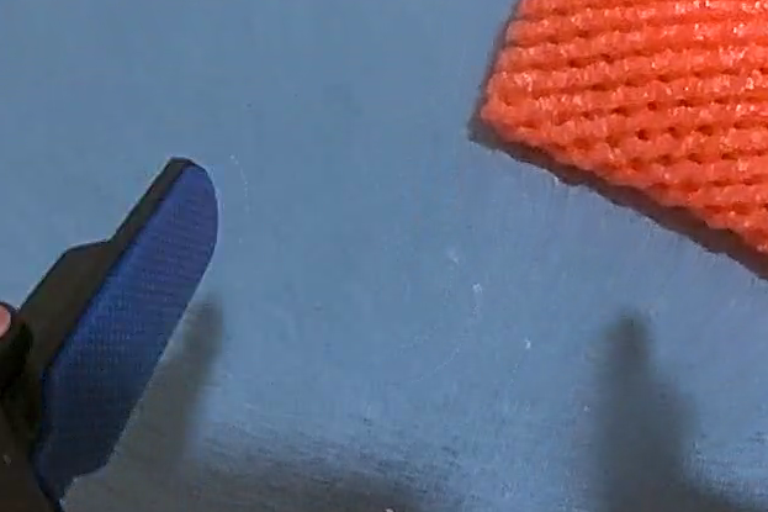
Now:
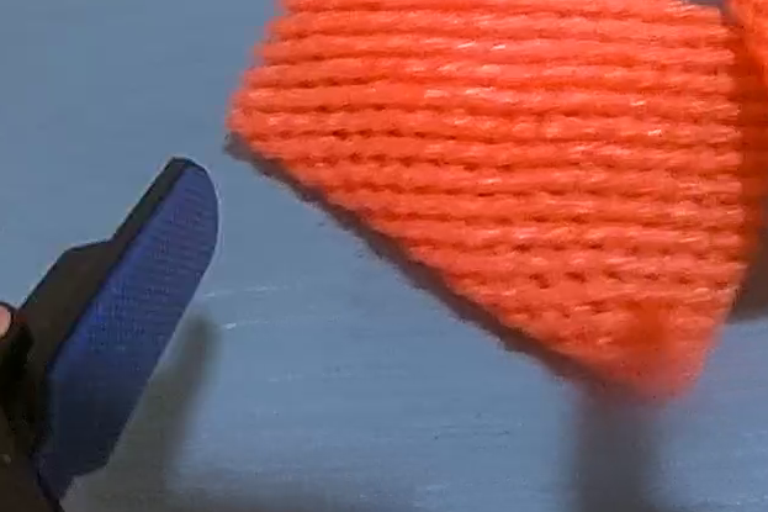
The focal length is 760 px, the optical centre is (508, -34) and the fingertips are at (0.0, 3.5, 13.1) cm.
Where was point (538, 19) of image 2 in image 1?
out of view
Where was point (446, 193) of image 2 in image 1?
[755, 153]
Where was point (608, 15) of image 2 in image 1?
out of view
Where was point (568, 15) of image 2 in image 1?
out of view
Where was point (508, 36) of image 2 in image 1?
out of view
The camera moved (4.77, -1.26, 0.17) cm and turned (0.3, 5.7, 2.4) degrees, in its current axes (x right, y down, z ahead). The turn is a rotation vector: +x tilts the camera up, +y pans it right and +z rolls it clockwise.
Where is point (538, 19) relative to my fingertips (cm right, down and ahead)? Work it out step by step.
In image 1: out of view, so can't triangulate
Depth ≈ 18.4 cm
Right of the camera = (x - centre x) × depth / focal length = (538 - 508) × 18.4 / 760 = 0.7 cm
Down from the camera = (y - centre y) × depth / focal length = (19 - (-34)) × 18.4 / 760 = 1.3 cm
From the fingertips = (right, down, depth) - fingertips = (0.7, 1.3, 18.4) - (0.0, 3.5, 13.1) = (0.7, -2.2, 5.3) cm
If I closed now, would that point be between the fingertips? no
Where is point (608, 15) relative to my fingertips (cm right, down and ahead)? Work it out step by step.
In image 1: out of view, so can't triangulate
Depth ≈ 18.4 cm
Right of the camera = (x - centre x) × depth / focal length = (608 - 508) × 18.4 / 760 = 2.4 cm
Down from the camera = (y - centre y) × depth / focal length = (15 - (-34)) × 18.4 / 760 = 1.2 cm
From the fingertips = (right, down, depth) - fingertips = (2.4, 1.2, 18.4) - (0.0, 3.5, 13.1) = (2.4, -2.3, 5.3) cm
If I closed now, would that point be between the fingertips? no
